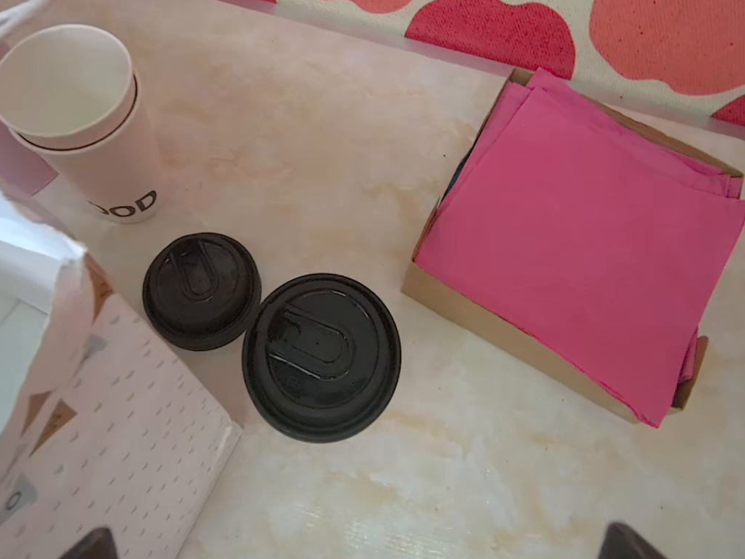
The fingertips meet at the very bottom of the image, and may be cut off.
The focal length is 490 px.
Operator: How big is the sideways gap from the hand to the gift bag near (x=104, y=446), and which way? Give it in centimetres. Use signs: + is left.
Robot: +9.0
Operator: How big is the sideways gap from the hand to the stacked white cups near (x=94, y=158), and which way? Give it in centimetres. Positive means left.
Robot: +17.1
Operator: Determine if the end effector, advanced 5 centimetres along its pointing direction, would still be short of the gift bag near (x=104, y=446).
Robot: Yes
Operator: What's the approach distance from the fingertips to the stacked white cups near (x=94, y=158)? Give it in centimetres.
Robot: 26.4
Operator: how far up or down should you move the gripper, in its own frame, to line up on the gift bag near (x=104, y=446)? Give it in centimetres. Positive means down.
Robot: +4.7
